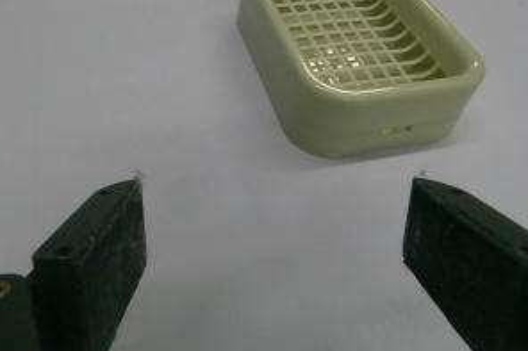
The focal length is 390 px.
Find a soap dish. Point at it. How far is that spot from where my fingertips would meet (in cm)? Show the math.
Where the fingertips would meet: pixel (268, 207), depth ≈ 11.4 cm
Soap dish: pixel (357, 54), depth ≈ 18.9 cm
Forward = object depth - fingertip depth = 18.9 - 11.4 = 7.5 cm
Right of the fingertips ≈ 5.0 cm
Down from the fingertips ≈ -7.0 cm
Distance = √(forward² + right² + down²) = √(7.5² + 5.0² + (-7.0)²) = 11.4 cm
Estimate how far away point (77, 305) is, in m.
0.066
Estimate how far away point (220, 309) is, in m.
0.129
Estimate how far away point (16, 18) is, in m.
0.219
